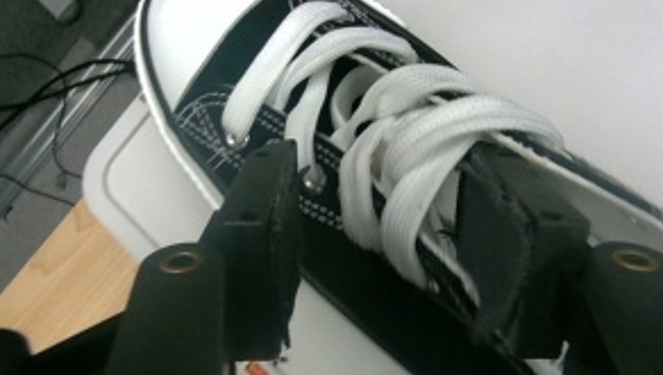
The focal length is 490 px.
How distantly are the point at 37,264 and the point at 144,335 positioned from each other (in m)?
0.421

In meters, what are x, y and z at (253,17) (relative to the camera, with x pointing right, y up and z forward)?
(-0.025, 0.055, 0.161)

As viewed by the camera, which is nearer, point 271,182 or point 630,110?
point 271,182

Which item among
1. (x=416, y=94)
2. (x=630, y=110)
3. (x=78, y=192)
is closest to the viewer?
(x=416, y=94)

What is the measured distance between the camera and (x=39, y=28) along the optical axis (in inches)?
55.25

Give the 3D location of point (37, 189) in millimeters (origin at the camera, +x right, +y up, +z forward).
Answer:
(-757, -6, 1289)

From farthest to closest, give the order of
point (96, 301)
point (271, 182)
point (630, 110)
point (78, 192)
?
1. point (78, 192)
2. point (96, 301)
3. point (630, 110)
4. point (271, 182)

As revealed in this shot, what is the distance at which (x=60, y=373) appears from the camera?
2.72 inches

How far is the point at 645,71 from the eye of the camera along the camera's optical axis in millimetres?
172

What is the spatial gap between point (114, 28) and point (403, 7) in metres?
1.346

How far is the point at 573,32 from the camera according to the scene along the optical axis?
180 mm

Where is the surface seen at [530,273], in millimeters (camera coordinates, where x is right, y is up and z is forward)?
(33, -14, 79)

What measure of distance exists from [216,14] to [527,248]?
129 millimetres

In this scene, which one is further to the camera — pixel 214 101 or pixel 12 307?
pixel 12 307

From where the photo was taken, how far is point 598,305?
69mm

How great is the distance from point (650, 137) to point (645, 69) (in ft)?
0.083

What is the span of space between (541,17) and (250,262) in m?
0.158

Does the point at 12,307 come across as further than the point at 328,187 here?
Yes

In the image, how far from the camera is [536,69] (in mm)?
181

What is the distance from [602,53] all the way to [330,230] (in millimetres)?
122

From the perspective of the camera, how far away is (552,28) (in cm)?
18.2

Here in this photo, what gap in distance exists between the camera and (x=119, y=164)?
0.701 ft

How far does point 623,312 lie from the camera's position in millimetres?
63
